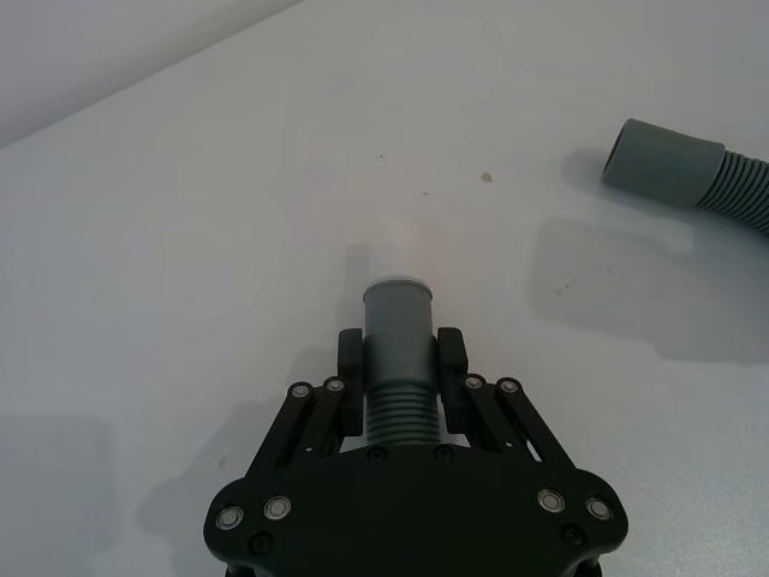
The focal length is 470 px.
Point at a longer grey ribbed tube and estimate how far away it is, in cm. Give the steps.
Pixel: (401, 415)
Endpoints: (367, 362), (433, 361)
Apparent span = √((433 − 367)² + (362 − 361)²) = 66 px
True span ≈ 2.2 cm
Depth = focal length × true span / apparent span = 470 × 2.2 / 66 = 15.7 cm
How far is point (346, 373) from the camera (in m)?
0.152
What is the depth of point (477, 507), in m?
0.096
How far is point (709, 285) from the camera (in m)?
0.206
